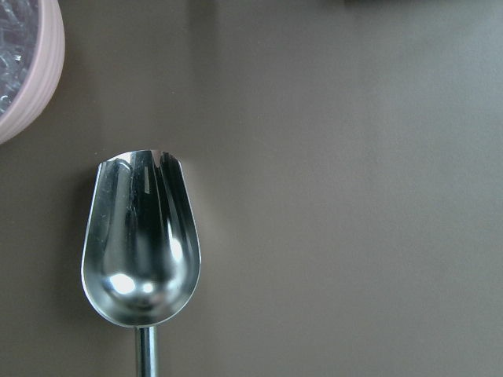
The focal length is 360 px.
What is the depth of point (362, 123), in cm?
34.1
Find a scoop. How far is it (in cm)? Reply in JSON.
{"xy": [142, 257], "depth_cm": 31.4}
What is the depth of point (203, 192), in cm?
34.0
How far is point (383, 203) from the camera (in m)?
0.346
